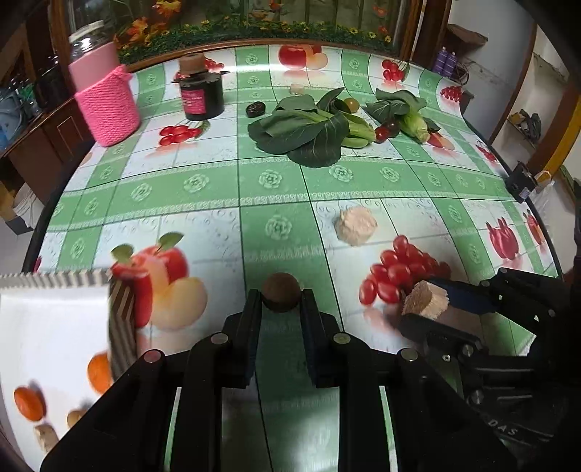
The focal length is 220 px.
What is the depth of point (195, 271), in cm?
14.7
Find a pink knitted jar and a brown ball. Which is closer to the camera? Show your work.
Pink knitted jar: pixel (108, 105), depth: about 18.1 cm
Brown ball: pixel (281, 292), depth: about 11.3 cm
Depths: 11.3 < 18.1
Closer: brown ball
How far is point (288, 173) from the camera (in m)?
0.199
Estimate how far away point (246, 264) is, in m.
0.151
